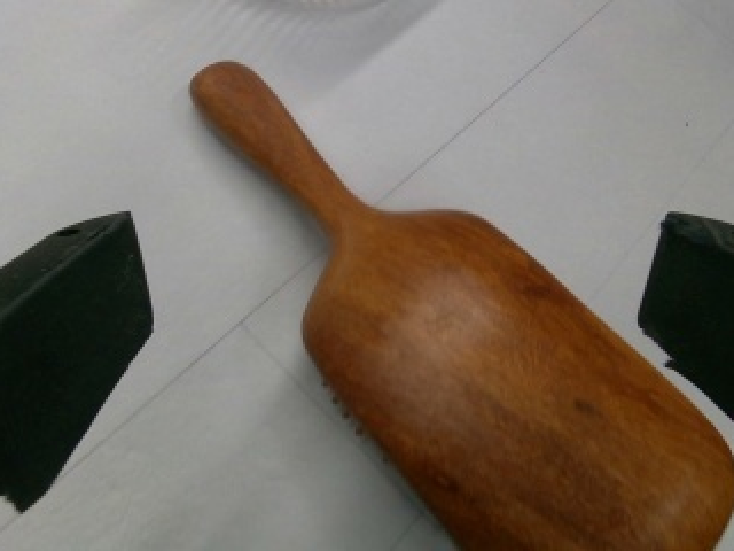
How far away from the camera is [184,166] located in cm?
20.4

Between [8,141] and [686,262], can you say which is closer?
[686,262]

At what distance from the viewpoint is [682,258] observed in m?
0.081

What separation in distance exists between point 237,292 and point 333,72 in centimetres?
11.5

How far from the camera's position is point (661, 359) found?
0.204m

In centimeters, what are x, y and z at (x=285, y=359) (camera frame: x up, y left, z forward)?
(-3.1, 3.0, 18.3)

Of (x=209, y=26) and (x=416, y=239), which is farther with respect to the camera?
(x=209, y=26)

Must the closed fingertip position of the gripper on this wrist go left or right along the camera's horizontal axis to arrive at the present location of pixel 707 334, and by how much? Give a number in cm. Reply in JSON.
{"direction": "right", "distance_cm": 5.0}

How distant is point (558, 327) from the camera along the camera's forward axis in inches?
6.00

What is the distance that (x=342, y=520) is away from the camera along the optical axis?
16.7 centimetres

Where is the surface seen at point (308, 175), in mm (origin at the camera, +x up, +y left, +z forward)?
(37, 22, 185)

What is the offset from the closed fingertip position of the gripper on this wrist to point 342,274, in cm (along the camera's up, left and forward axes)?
(-0.4, 1.2, 5.3)

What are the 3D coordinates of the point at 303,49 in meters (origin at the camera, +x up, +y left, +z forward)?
(0.107, 0.030, 0.235)

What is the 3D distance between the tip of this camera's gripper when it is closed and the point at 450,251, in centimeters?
6.0

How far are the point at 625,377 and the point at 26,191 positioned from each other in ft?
0.728

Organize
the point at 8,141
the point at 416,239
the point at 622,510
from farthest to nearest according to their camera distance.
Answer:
the point at 8,141 → the point at 416,239 → the point at 622,510

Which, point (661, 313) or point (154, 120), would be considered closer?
point (661, 313)

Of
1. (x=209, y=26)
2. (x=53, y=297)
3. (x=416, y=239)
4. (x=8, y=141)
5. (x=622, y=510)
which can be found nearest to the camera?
(x=53, y=297)

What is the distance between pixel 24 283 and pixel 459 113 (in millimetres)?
207

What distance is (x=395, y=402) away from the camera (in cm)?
14.3

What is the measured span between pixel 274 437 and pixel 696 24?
315 mm

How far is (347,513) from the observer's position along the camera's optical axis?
0.551 feet

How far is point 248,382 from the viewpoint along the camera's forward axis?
178 millimetres

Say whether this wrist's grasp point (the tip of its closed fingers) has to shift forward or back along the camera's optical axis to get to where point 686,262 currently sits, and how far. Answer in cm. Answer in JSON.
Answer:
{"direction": "back", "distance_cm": 2.8}

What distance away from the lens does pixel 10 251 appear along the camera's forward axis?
182 mm

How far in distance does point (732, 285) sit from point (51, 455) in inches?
3.90

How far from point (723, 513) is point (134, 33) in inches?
11.07
